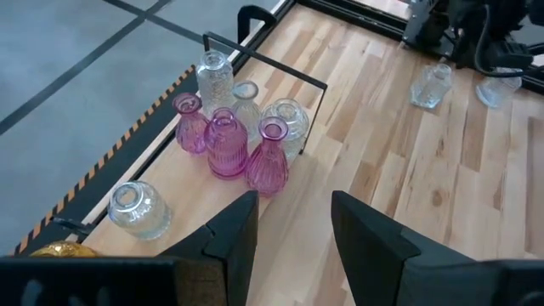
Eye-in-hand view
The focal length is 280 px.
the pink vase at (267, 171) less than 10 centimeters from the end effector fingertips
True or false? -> False
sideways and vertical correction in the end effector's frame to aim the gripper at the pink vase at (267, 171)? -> Left: 2.0 centimeters, then down: 9.9 centimeters
